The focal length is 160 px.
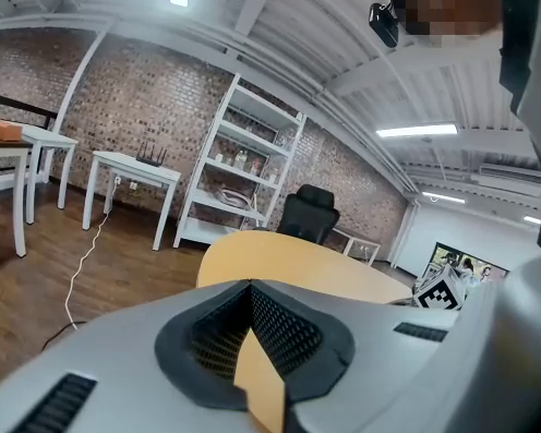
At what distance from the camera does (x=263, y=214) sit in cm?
250.4

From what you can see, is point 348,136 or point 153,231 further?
point 348,136

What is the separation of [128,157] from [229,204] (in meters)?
1.212

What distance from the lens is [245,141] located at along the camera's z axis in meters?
1.806

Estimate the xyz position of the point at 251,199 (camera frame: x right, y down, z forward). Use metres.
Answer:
(-0.271, -0.247, 2.341)

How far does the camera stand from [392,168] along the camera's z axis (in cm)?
328.4

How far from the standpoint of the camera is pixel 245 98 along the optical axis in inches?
56.54

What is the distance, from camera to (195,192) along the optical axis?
1.728 metres

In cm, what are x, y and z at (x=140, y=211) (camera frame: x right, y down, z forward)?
(-164.0, -2.9, 173.8)

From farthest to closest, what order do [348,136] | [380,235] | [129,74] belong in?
1. [380,235]
2. [348,136]
3. [129,74]

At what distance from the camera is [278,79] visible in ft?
6.383

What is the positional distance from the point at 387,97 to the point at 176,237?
3299mm

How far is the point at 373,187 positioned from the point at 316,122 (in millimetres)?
2219

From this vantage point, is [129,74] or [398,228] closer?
[129,74]

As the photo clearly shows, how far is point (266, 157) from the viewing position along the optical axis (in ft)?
7.327

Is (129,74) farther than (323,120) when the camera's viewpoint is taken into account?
No

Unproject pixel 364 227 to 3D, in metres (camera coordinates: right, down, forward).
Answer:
(2.312, 0.304, 3.875)

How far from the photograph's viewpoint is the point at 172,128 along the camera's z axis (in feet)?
5.407

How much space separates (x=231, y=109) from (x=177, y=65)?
959 mm

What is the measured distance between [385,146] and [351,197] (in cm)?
130.8

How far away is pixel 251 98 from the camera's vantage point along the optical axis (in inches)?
54.99

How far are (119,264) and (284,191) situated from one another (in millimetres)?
2234

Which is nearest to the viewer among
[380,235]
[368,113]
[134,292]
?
[134,292]
